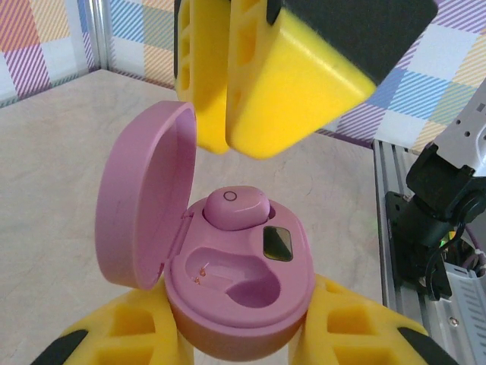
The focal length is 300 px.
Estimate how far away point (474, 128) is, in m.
0.32
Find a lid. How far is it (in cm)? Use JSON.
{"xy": [156, 141], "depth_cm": 6.0}
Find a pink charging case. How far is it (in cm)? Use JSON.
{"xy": [231, 254], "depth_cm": 8.2}
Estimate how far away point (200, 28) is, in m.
0.11
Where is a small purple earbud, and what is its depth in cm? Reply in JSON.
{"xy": [233, 208], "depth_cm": 9.1}
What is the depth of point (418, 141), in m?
0.68
